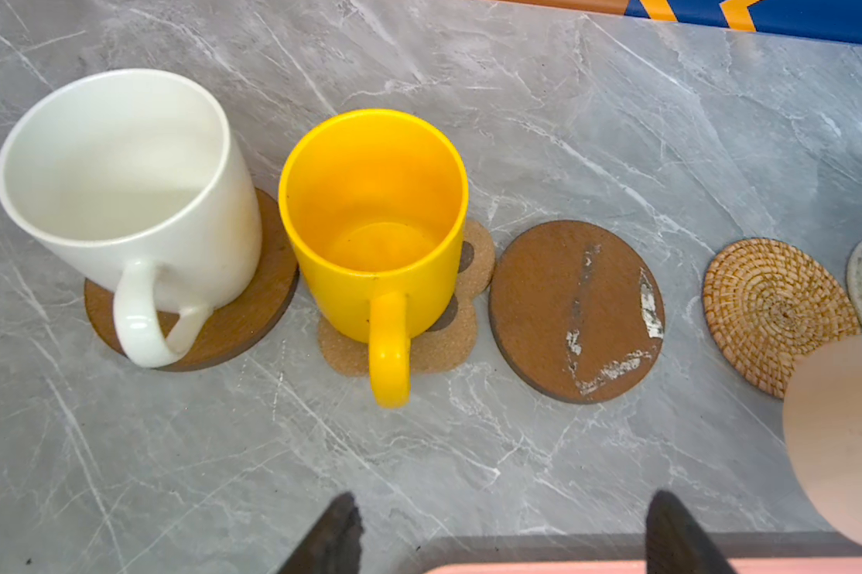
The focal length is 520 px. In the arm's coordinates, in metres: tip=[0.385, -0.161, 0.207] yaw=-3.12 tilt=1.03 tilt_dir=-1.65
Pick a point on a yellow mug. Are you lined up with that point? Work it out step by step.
Yellow mug: pixel (371, 195)
Where the gripper would land, going straight down: (435, 558)
Offset right in the picture ≈ -0.049 m
Offset up in the picture ≈ 0.162 m
Picture right, in the arm's axes = (cos(yaw), sin(yaw)) = (cos(-3.12), sin(-3.12)) = (-1.000, -0.022)
Picture up, in the arm's axes = (-sin(yaw), cos(yaw)) = (0.022, -1.000)
Move = offset right · picture right + offset up · picture up = -0.049 · (-1.000, -0.022) + 0.162 · (0.022, -1.000) = (0.053, -0.161) m
New position = tip + move = (0.385, -0.161) + (0.053, -0.161) = (0.438, -0.322) m
Length of the move = √(0.053² + (-0.161)²) = 0.169 m
Lined up (within 0.02 m)? 0.169 ≥ 0.02, so no
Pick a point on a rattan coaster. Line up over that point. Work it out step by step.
Rattan coaster: pixel (779, 308)
Where the gripper would land, going straight down: (435, 558)
Offset right in the picture ≈ 0.219 m
Offset up in the picture ≈ 0.131 m
Picture right, in the arm's axes = (cos(yaw), sin(yaw)) = (cos(-3.12), sin(-3.12)) = (-1.000, -0.022)
Picture up, in the arm's axes = (-sin(yaw), cos(yaw)) = (0.022, -1.000)
Move = offset right · picture right + offset up · picture up = 0.219 · (-1.000, -0.022) + 0.131 · (0.022, -1.000) = (-0.216, -0.136) m
New position = tip + move = (0.385, -0.161) + (-0.216, -0.136) = (0.169, -0.297) m
Length of the move = √((-0.216)² + (-0.136)²) = 0.255 m
Lined up to begin with (within 0.02 m)? 0.255 ≥ 0.02, so no
